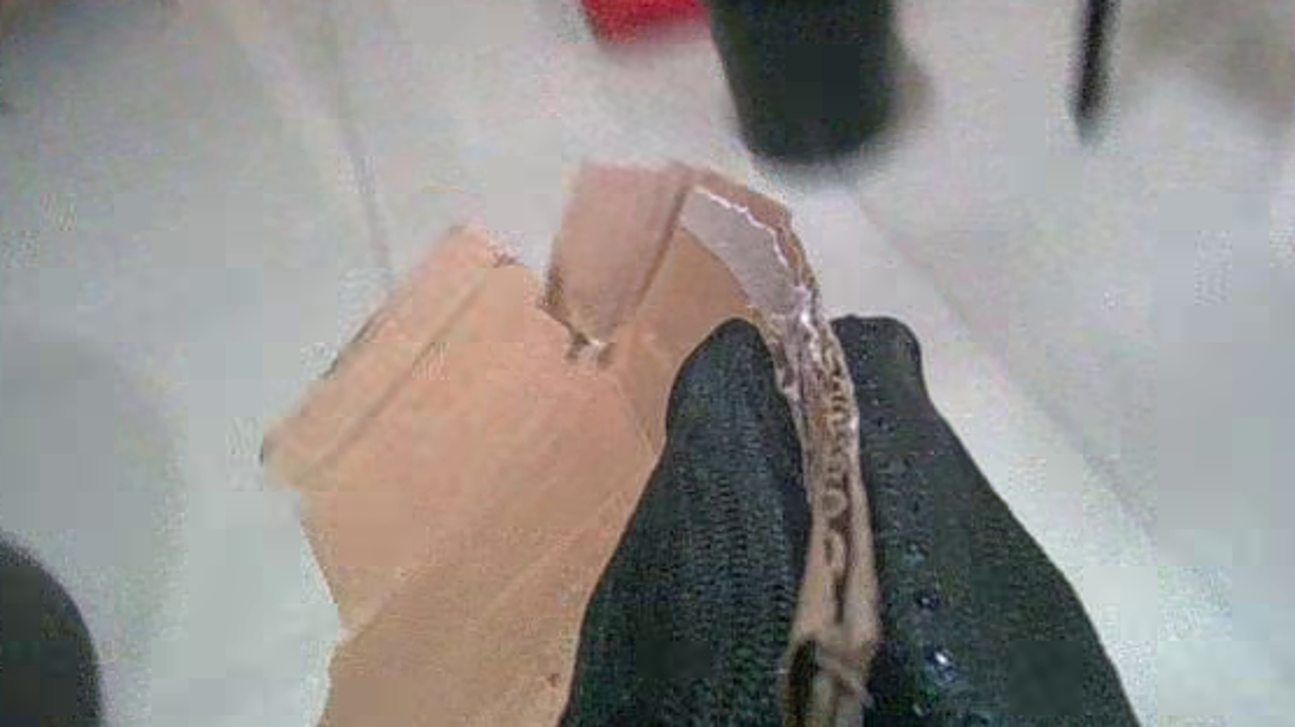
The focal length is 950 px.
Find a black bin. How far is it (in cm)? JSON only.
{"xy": [800, 12], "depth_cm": 97.5}
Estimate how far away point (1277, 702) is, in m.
0.681
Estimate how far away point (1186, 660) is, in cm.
71.2
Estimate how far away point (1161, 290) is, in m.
0.934
